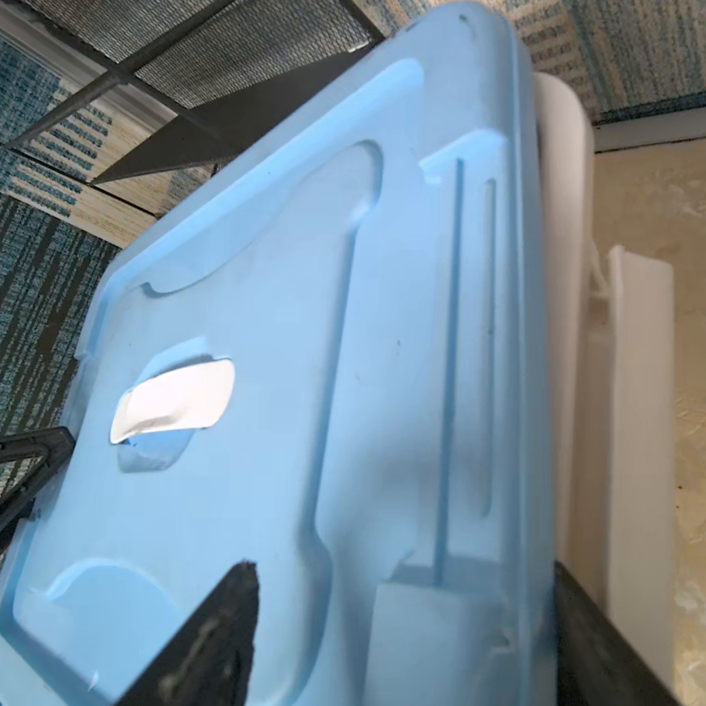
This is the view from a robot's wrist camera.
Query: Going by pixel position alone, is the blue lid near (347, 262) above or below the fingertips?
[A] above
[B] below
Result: [A]
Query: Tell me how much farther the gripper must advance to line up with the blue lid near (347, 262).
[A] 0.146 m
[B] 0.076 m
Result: [B]
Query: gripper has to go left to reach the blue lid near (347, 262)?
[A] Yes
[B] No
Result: [A]
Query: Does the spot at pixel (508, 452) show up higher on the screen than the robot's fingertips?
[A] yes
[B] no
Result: [A]
